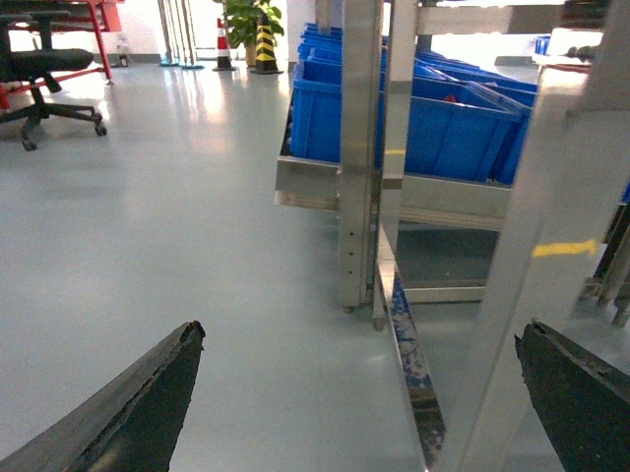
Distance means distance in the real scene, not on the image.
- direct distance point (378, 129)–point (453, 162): 8.4 inches
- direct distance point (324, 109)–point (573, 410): 30.7 inches
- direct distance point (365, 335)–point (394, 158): 16.2 inches
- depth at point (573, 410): 3.2 inches
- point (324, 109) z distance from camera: 31.4 inches
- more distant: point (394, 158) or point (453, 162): point (453, 162)
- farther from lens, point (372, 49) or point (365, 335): point (365, 335)
